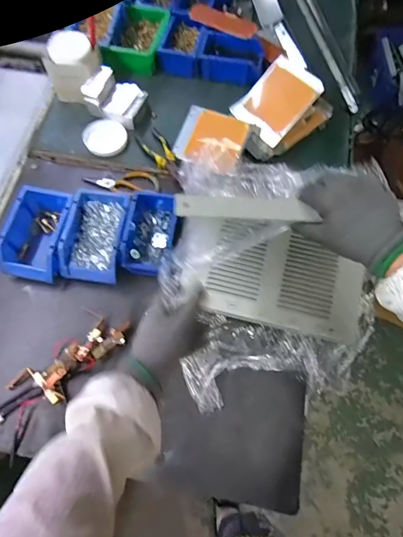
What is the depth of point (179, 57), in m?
0.950
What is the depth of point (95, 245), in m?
0.738
